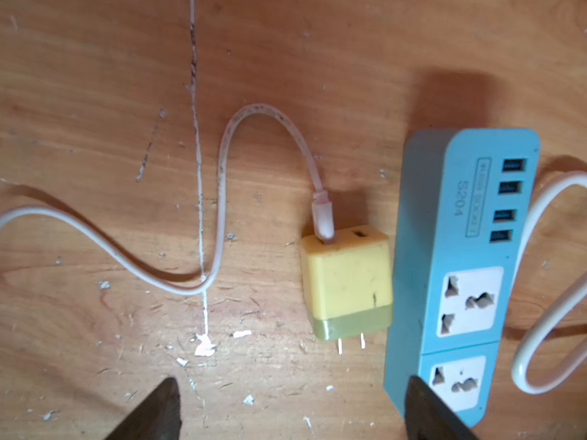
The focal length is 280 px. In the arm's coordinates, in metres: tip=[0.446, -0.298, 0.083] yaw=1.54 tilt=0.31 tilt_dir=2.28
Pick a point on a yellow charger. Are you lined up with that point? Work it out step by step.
Yellow charger: at (347, 285)
Spot straight below the gripper: (263, 300)
Gap right in the picture ~ 0.036 m
Gap up in the picture ~ 0.016 m
Picture right, in the arm's axes = (cos(yaw), sin(yaw)) = (cos(1.54), sin(1.54)) = (0.031, 1.000)
Picture up, in the arm's axes = (-sin(yaw), cos(yaw)) = (-1.000, 0.031)
Move = gap right * picture right + gap up * picture up = 0.036 * (0.031, 1.000) + 0.016 * (-1.000, 0.031) = (-0.015, 0.036) m
Target = tip + move = (0.446, -0.298) + (-0.015, 0.036) = (0.431, -0.262) m
Length of the move = sqrt((-0.015)**2 + 0.036**2) = 0.039 m
Lined up (within 0.02 m)? 0.039 >= 0.02, so no
